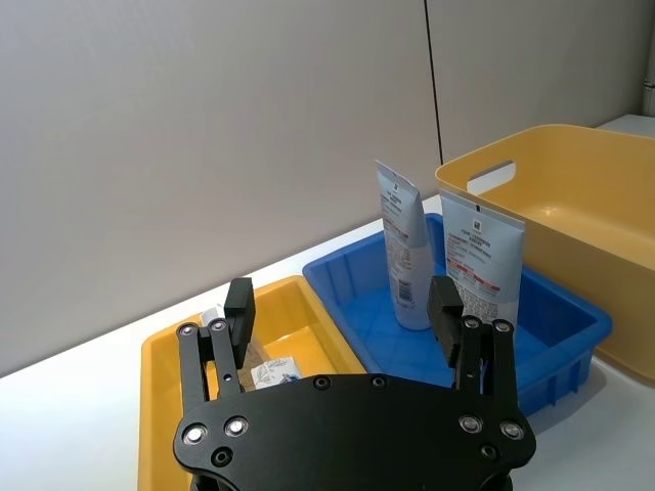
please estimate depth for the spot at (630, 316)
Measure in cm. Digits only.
33.2
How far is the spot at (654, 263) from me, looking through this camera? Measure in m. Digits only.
0.447
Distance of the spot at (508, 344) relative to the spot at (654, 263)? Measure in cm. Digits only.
42.9
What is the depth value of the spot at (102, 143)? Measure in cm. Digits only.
45.3
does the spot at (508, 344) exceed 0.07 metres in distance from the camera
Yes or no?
yes
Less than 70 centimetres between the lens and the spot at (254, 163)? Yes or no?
yes
